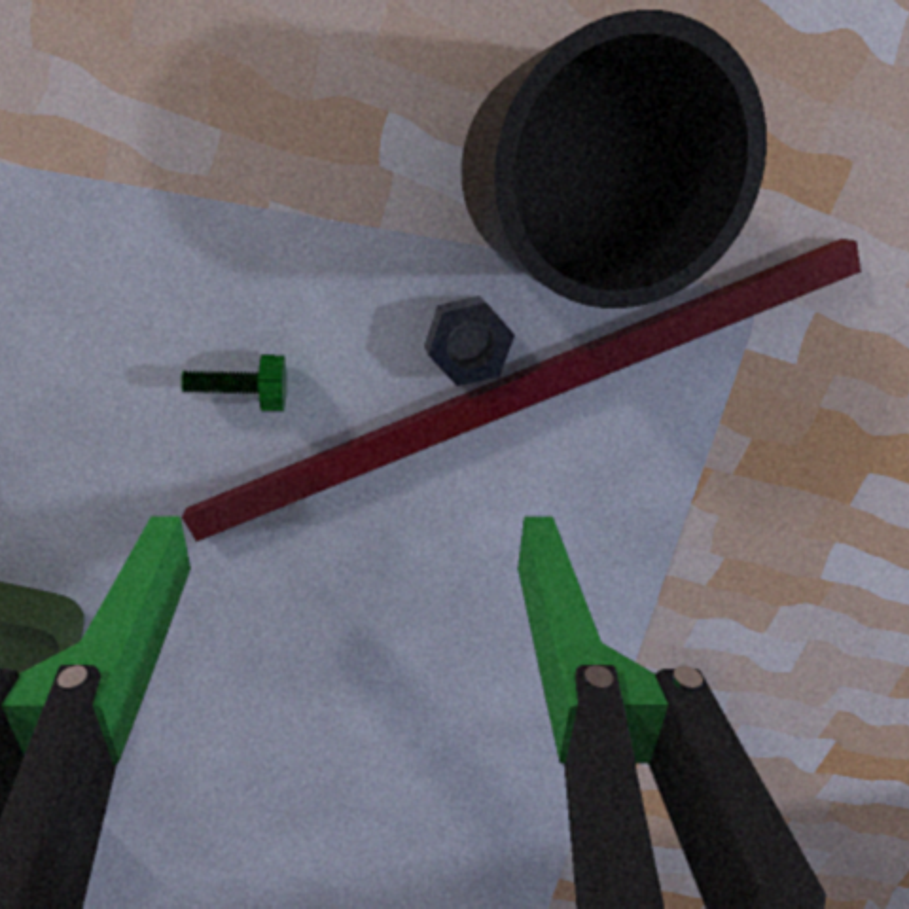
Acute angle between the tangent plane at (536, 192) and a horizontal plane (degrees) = 0
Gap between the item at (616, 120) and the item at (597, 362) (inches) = 0.7
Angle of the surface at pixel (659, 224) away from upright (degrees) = 1
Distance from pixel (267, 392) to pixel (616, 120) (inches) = 4.0
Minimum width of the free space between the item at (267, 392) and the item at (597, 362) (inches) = 0.7
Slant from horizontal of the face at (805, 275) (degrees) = 1
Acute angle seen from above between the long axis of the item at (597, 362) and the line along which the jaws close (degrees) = 22
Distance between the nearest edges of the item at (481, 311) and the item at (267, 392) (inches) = 1.4
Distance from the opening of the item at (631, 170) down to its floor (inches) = 1.5
